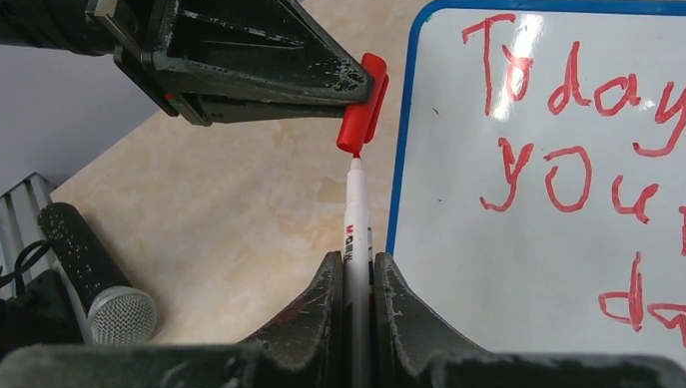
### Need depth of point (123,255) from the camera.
approximately 46.2 cm

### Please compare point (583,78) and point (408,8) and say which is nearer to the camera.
point (583,78)

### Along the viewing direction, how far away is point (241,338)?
approximately 35.5 cm

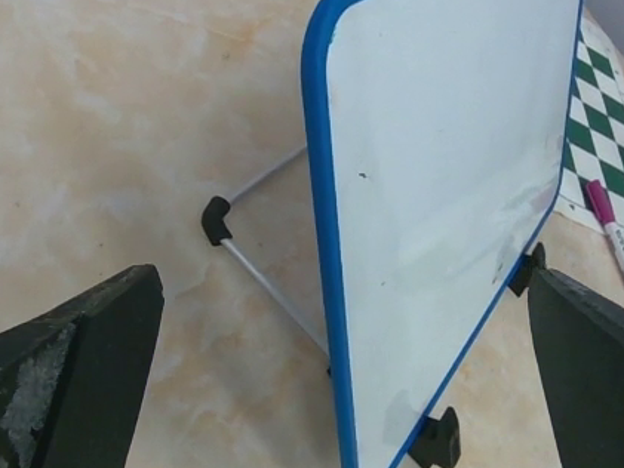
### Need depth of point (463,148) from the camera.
approximately 26.2 cm

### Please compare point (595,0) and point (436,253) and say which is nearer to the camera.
point (436,253)

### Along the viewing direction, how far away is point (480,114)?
approximately 27.1 cm

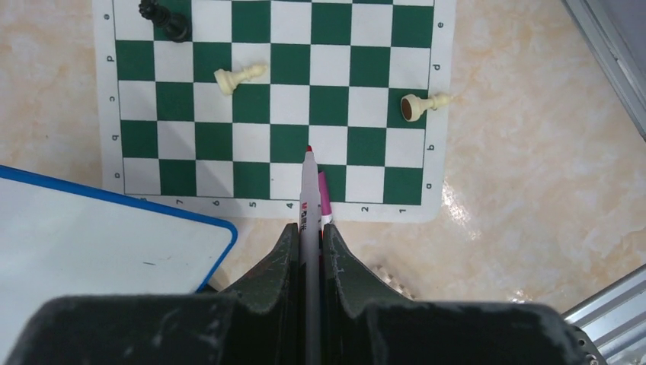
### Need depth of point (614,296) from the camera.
approximately 33.7 cm

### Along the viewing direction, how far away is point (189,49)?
approximately 30.8 cm

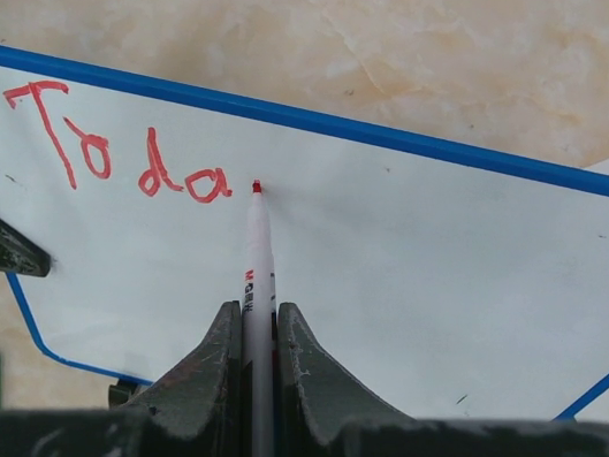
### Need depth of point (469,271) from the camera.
approximately 19.5 cm

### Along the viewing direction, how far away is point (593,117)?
approximately 34.8 cm

